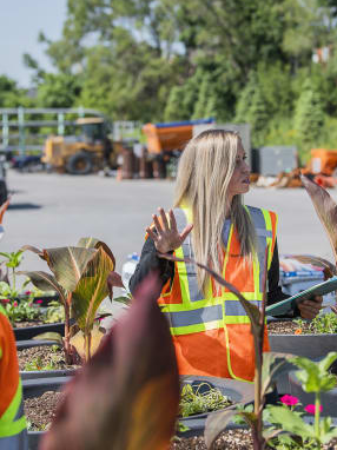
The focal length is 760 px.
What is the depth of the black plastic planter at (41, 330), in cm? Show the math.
Edge pixels: (14, 334), (64, 328)
Actual span: about 28.0 cm
Apparent span = sqrt((64 - 14)^2 + (334 - 328)^2) = 50 px
Distance from the camera = focal length * actual span / apparent span = 760 * 28.0 / 50 = 425.6 cm
